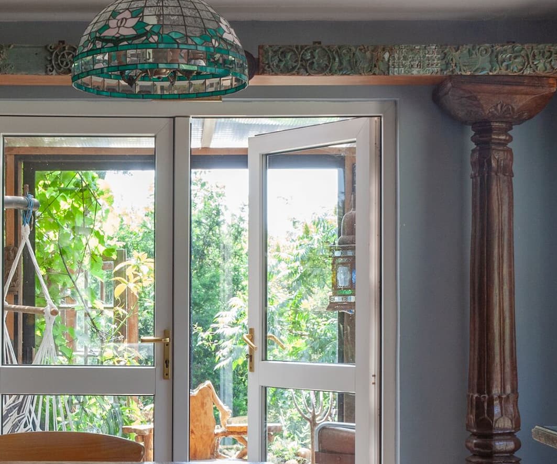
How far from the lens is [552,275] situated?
4.64m

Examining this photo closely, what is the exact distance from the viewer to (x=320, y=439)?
4.67m

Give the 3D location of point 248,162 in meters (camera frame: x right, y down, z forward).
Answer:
(-0.15, -0.32, 4.94)

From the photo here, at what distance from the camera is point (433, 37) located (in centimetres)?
466

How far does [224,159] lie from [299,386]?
2174mm

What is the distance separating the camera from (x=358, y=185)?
4.64m

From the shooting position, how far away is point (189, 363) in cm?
449

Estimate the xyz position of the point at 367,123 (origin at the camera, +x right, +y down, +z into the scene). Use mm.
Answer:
(378, -463, 4648)

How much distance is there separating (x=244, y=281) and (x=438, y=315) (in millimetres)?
3684

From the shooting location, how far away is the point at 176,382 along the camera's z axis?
14.8 ft

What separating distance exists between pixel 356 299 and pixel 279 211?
526 mm

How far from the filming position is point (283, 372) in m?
4.72

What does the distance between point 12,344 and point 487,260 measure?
2050 mm

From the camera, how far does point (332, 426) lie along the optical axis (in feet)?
15.3

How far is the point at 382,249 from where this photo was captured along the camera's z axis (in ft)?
15.1

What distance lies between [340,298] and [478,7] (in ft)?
4.39

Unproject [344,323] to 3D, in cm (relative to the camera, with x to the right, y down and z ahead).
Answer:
(29, 40, 464)

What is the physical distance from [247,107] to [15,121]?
1.01 metres
